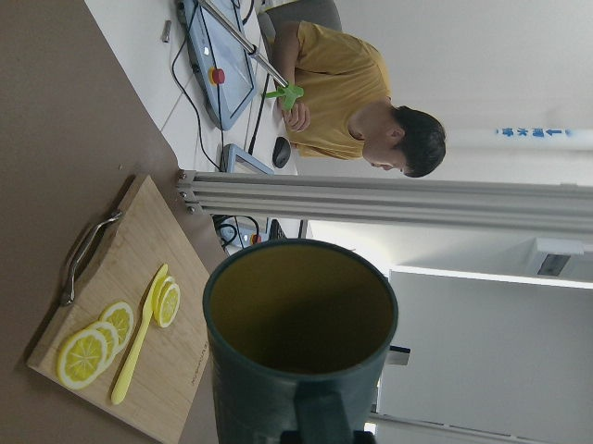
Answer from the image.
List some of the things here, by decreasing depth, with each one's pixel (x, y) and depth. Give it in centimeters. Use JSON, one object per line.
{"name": "black computer mouse", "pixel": [281, 154], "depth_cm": 136.6}
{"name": "wooden cutting board", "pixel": [170, 369], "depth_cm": 60.0}
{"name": "lemon slice", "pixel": [169, 303], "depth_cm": 56.8}
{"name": "lemon slice", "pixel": [159, 289], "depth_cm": 54.9}
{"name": "yellow knife", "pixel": [119, 390], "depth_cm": 48.5}
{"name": "lemon slice", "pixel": [119, 314], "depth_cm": 48.2}
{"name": "lemon slice", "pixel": [109, 331], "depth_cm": 45.9}
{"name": "lemon slice", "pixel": [81, 359], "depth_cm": 42.3}

